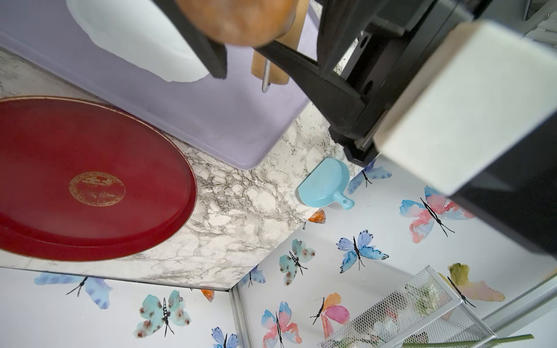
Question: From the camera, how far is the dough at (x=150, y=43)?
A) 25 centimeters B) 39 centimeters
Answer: A

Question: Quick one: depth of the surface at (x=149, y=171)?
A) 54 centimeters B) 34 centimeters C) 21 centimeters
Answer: B

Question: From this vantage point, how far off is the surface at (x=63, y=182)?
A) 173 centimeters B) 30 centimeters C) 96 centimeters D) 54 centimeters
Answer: B

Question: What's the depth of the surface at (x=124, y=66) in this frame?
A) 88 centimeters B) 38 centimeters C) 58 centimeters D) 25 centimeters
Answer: D

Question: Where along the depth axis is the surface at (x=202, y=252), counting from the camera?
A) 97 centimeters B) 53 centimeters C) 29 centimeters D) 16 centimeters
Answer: B

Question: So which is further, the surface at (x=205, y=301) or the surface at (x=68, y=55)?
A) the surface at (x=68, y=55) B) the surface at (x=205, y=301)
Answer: B

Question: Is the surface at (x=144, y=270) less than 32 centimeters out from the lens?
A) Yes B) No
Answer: B

